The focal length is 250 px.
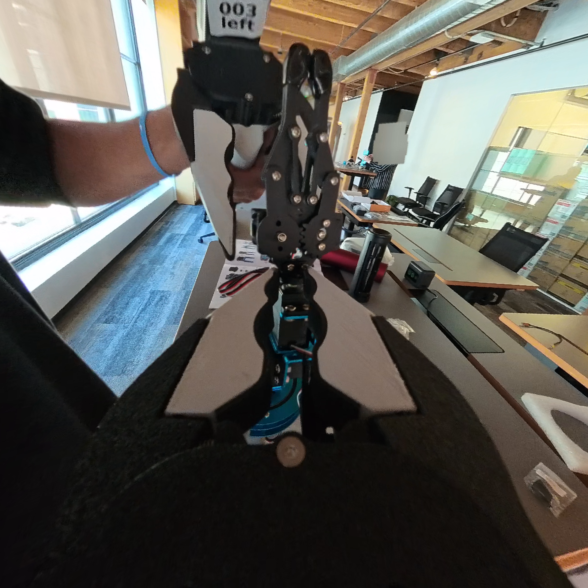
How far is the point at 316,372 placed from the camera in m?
0.073

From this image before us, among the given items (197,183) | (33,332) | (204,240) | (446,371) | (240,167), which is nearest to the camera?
(197,183)

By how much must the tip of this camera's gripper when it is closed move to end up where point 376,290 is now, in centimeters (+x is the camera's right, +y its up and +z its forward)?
(23.7, -0.5, 55.0)

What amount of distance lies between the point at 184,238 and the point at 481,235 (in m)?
5.081

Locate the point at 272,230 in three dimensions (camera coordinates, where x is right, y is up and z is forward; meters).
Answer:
(-0.012, 0.036, 0.138)

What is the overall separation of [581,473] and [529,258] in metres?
2.353

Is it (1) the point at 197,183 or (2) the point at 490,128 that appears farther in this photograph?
(2) the point at 490,128

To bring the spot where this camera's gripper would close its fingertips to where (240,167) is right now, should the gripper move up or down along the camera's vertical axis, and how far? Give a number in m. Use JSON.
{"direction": "up", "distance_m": 0.097}

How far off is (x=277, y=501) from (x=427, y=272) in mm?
783

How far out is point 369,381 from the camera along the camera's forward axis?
70 millimetres

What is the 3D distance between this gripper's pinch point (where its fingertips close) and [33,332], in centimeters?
28.6

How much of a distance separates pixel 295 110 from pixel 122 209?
3.924 meters

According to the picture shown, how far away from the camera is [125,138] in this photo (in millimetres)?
268

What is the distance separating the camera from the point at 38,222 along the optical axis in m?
2.046

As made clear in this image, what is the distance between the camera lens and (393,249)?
2255 millimetres

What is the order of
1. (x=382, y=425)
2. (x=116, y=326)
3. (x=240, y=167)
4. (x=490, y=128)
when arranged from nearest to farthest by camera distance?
(x=382, y=425) < (x=240, y=167) < (x=116, y=326) < (x=490, y=128)

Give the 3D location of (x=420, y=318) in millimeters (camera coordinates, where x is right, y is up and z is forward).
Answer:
(313, -60, 612)

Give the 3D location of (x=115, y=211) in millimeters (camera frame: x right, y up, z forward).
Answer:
(-2228, 1031, 3081)

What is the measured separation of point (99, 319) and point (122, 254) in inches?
47.50

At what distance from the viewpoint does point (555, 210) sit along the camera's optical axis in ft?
11.366

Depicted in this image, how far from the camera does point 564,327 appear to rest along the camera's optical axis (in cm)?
119.3

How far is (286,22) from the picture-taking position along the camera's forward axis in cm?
447.9

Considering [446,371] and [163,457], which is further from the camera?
[446,371]

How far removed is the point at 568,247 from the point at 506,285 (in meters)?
2.800

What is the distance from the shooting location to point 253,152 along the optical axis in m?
0.208

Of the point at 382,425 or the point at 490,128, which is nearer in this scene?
the point at 382,425

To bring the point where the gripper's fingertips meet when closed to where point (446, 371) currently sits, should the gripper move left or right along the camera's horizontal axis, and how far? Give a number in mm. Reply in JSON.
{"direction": "right", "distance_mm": 291}
